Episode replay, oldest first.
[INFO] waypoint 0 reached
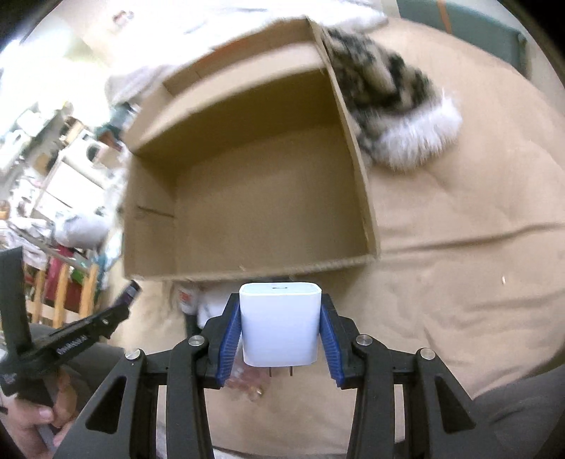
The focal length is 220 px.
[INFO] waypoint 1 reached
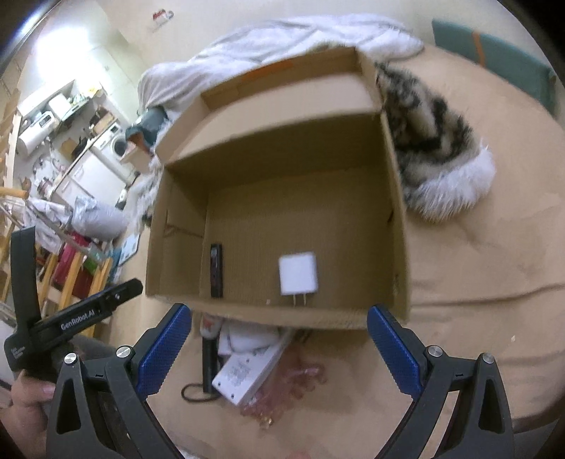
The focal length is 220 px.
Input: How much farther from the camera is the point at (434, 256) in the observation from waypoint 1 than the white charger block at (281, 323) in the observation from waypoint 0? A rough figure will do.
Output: 112 mm
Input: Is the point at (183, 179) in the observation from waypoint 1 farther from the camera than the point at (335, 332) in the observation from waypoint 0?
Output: Yes
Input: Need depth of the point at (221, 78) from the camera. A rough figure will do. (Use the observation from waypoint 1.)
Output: 429 mm
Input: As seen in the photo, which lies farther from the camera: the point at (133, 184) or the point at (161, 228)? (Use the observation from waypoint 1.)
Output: The point at (133, 184)
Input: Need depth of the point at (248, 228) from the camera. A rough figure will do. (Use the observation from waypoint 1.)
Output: 309 mm
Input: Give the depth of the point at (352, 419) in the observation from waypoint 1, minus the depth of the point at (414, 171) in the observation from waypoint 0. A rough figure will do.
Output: -75 mm
